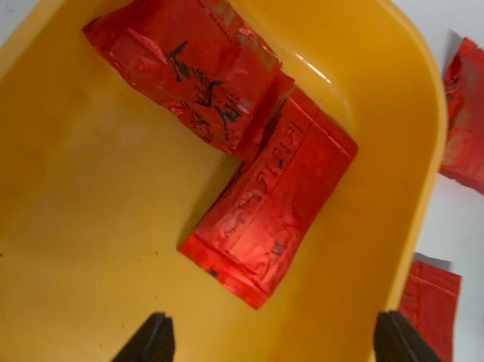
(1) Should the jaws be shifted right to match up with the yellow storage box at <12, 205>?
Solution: no
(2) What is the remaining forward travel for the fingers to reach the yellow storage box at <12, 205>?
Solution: 2.1 inches
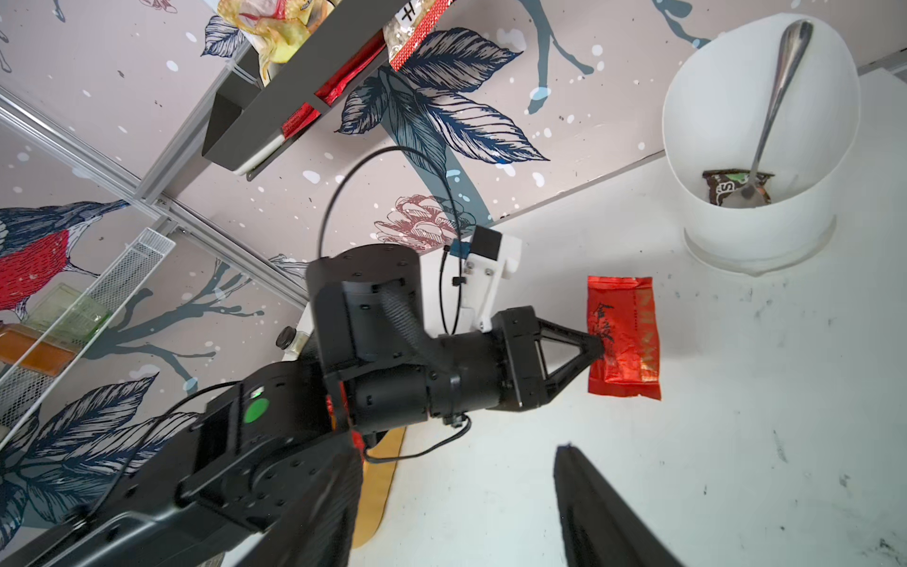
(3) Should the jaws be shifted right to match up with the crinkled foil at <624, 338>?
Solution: yes
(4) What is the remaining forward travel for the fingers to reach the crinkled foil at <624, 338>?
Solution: 6.3 inches
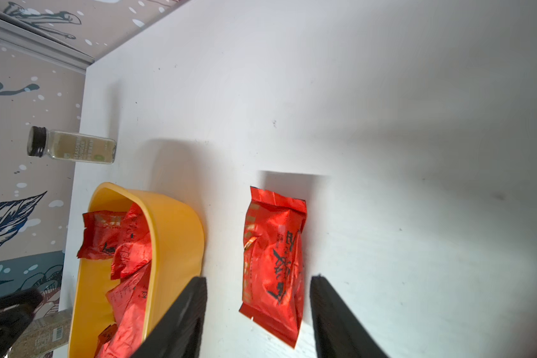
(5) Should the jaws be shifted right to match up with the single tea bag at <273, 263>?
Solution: yes
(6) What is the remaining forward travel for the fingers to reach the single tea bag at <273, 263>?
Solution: 2.1 inches
